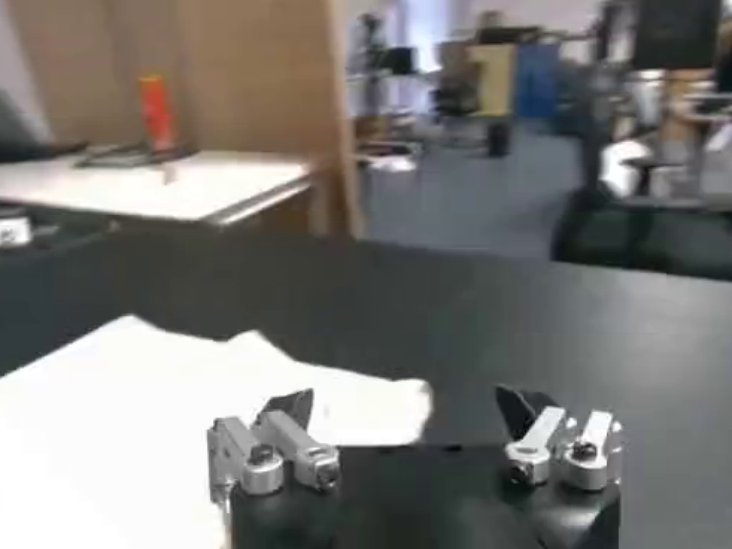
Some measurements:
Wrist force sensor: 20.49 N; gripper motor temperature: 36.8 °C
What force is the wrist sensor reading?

The wrist force sensor reads 20.49 N.

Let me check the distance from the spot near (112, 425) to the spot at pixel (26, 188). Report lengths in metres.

approximately 1.142 m

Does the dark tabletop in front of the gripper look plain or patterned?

The dark tabletop looks plain, with no clear pattern.

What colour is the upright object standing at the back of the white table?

It is orange-red.

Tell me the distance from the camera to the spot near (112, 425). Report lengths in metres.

approximately 0.364 m

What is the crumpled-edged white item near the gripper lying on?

A dark tabletop.

